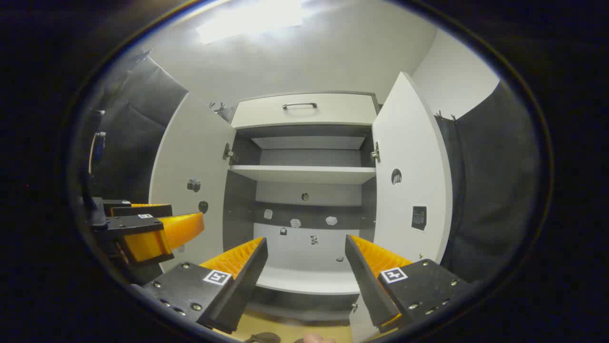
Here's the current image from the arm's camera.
The distance between the lens and pixel <345, 268> is 56.3 centimetres.
Pixel <331, 139> lies at roughly 59.7 centimetres from the camera.
The distance from the camera to pixel <308, 71> is 109.1 centimetres.
Seen from the camera, pixel <335, 228> lies at a depth of 63.3 centimetres.
